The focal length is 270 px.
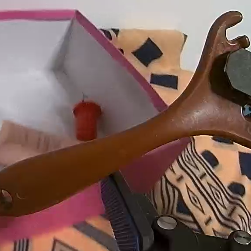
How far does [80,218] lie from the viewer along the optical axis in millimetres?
243

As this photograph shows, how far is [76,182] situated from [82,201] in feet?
0.397

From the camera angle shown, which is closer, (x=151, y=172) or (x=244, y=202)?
(x=151, y=172)

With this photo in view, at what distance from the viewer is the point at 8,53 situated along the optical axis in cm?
33.1

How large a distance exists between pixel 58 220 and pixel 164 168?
10.9 cm

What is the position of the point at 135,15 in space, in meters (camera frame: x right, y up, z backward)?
(0.028, 0.205, -0.484)

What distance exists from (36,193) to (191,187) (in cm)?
28.3

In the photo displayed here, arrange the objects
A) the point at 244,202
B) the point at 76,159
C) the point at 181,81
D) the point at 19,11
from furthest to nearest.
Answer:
the point at 181,81 → the point at 244,202 → the point at 19,11 → the point at 76,159

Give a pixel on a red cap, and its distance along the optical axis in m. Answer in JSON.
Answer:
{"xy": [86, 117], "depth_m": 0.323}

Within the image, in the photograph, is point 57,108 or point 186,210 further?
point 57,108

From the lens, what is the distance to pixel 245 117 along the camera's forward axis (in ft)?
0.393

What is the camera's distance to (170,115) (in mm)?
107

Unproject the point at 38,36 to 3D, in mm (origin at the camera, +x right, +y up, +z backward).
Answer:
(-117, 123, -339)

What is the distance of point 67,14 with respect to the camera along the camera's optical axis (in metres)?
0.338

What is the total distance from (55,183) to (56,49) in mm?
322

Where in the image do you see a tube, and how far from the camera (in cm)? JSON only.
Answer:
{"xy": [15, 135], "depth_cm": 24.6}

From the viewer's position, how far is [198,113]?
111mm

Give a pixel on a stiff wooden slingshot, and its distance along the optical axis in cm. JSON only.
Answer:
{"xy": [111, 143], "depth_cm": 9.7}

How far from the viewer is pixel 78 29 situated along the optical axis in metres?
0.349

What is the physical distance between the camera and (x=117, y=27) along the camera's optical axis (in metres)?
0.479
